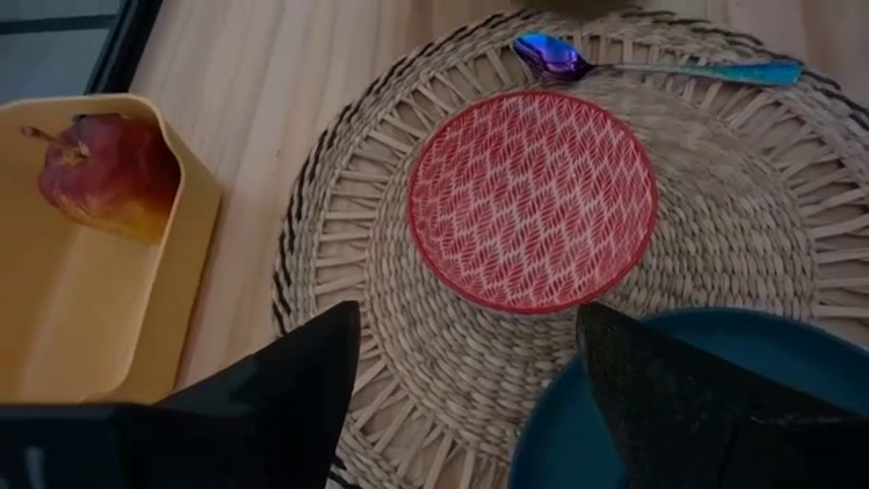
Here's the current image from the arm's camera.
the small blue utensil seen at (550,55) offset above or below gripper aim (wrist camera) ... up by 7.7 cm
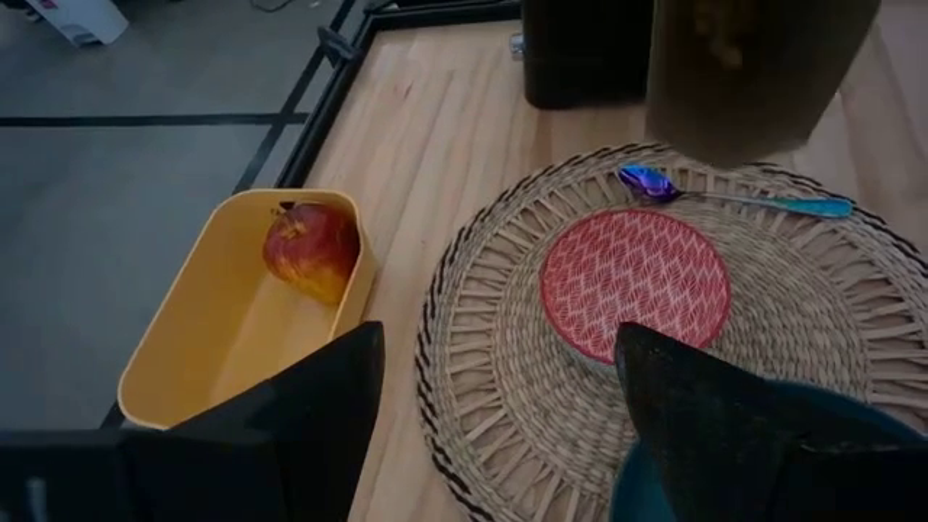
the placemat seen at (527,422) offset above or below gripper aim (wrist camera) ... down by 16.4 cm
